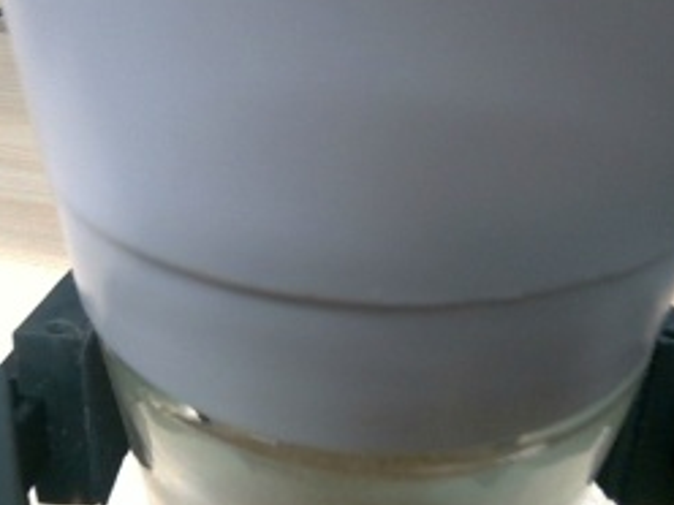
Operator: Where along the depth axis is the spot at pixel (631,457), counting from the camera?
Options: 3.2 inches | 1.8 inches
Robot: 3.2 inches
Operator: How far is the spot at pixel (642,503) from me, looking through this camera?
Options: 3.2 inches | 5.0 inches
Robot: 3.2 inches
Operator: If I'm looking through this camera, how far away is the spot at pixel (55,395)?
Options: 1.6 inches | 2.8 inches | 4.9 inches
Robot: 2.8 inches
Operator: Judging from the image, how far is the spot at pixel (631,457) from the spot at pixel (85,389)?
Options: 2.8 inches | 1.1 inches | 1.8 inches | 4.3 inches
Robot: 2.8 inches
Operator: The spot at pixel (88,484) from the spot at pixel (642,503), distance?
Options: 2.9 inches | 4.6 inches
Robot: 2.9 inches
